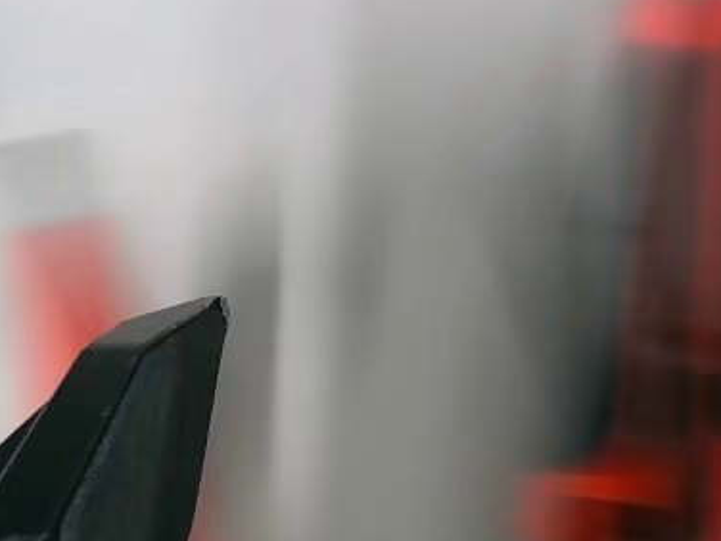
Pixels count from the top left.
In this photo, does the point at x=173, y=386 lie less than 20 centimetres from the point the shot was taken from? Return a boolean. True
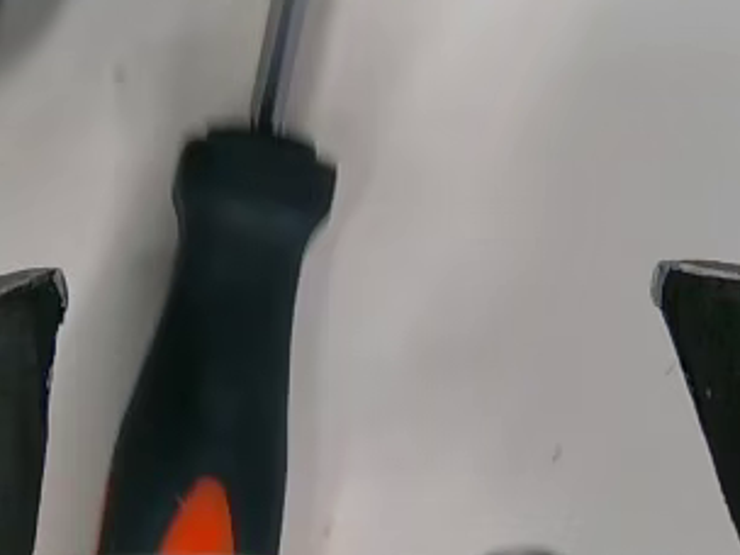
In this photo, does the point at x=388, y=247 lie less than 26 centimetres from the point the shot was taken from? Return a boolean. True
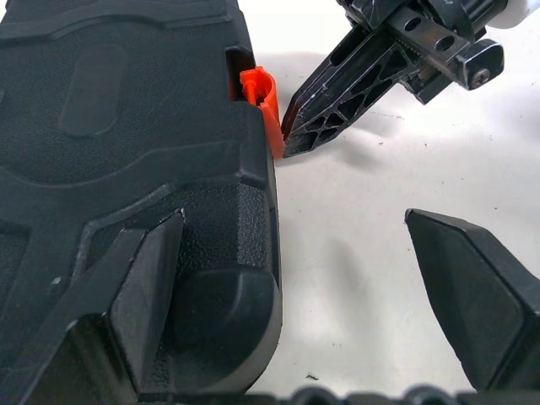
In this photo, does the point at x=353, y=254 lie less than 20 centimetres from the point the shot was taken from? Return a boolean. True
